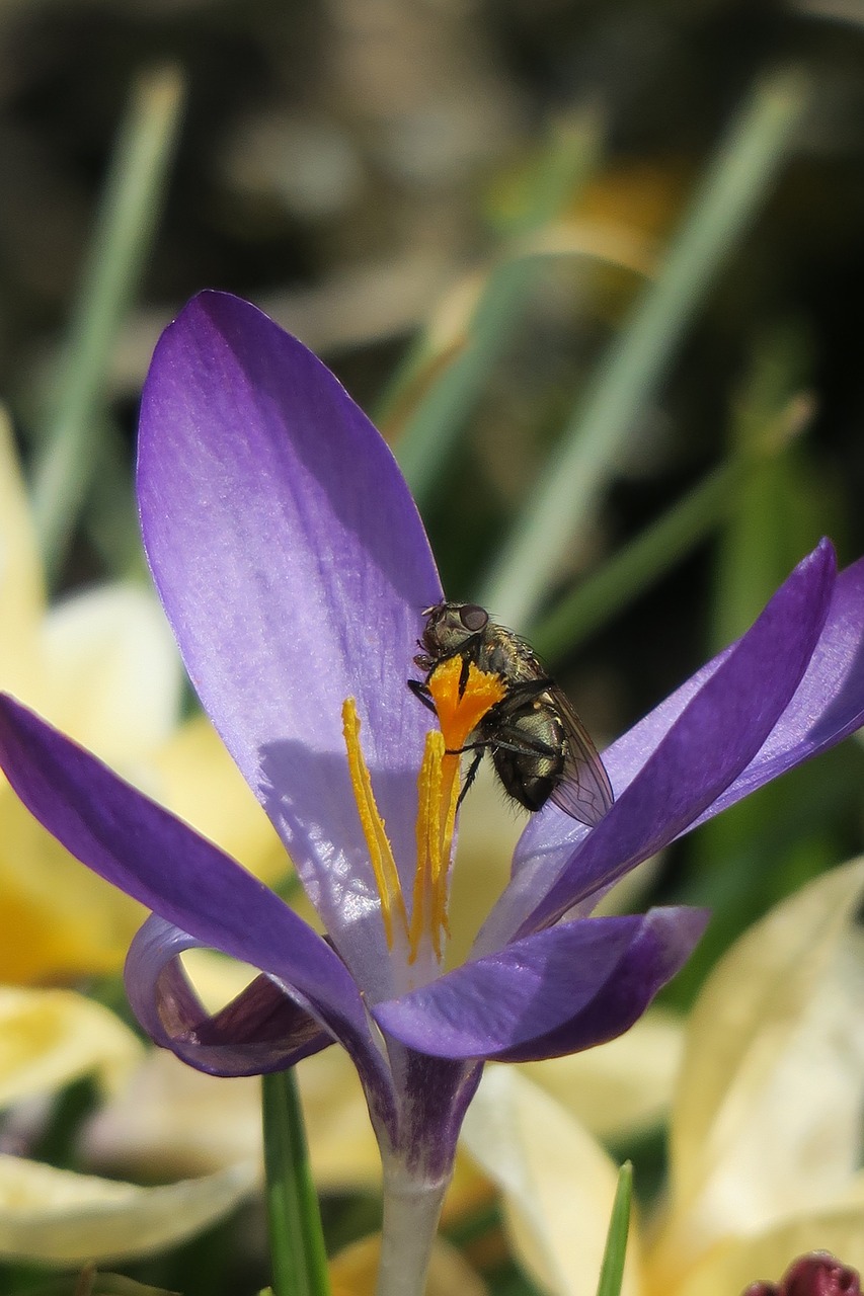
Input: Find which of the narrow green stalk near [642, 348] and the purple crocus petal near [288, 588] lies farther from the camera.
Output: The narrow green stalk is more distant.
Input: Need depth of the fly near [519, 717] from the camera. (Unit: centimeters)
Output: Depth: 8 cm.
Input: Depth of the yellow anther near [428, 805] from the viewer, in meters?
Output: I'd estimate 0.08 m.
